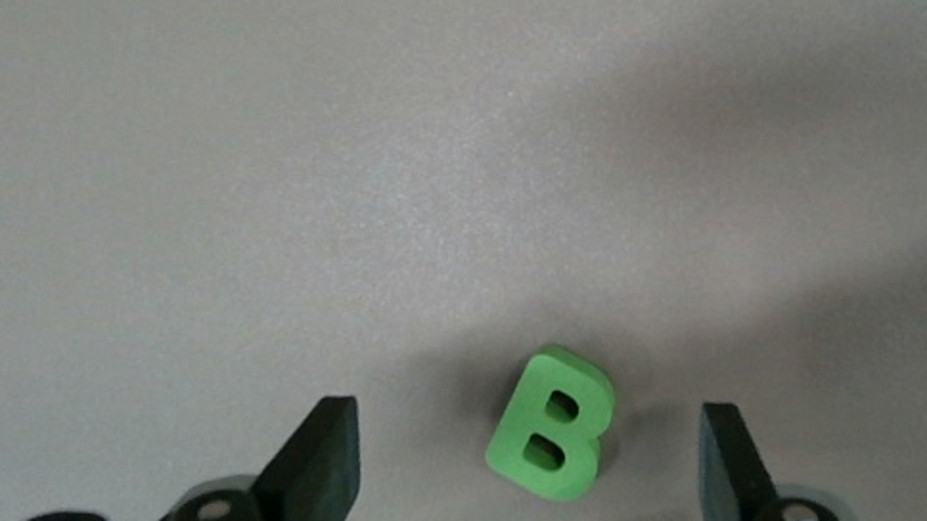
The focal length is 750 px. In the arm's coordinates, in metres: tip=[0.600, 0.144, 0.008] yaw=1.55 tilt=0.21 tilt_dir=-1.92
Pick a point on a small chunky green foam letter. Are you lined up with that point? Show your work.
Small chunky green foam letter: pixel (544, 447)
Where the gripper would land: (533, 442)
Gap right in the image ≈ 0.001 m
Gap up in the image ≈ -0.004 m
Image right, in the arm's axes = (cos(yaw), sin(yaw)) = (cos(1.55), sin(1.55)) = (0.021, 1.000)
Image up, in the arm's axes = (-sin(yaw), cos(yaw)) = (-1.000, 0.021)
Move = gap right * image right + gap up * image up = 0.001 * (0.021, 1.000) + (-0.004) * (-1.000, 0.021) = (0.004, 0.001) m
New position = tip + move = (0.600, 0.144) + (0.004, 0.001) = (0.604, 0.145) m
Distance to move = sqrt(0.004^2 + 0.001^2) = 0.004 m
Lined up (within 0.02 m)? 0.004 < 0.02, so yes
